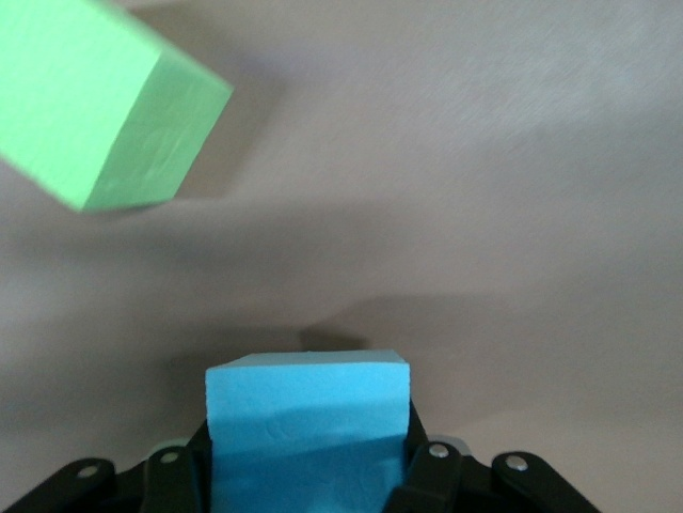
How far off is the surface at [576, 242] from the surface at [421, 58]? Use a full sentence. Measured point to point, the surface at [421, 58] and the surface at [576, 242] are 0.107 m apart.
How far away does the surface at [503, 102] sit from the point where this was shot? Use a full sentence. In this image, the depth of the surface at [503, 102] is roughly 0.176 m.
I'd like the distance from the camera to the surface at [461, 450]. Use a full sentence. The camera sees the surface at [461, 450] at a depth of 0.210 m.
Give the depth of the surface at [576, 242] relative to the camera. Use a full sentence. The camera sees the surface at [576, 242] at a depth of 0.185 m.
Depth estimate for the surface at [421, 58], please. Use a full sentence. The surface at [421, 58] has a depth from the camera of 0.176 m.
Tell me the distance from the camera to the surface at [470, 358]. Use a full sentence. In camera coordinates, the surface at [470, 358] has a depth of 0.203 m.
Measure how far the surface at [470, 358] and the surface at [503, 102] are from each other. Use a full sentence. The actual distance between the surface at [470, 358] and the surface at [503, 102] is close to 0.120 m.
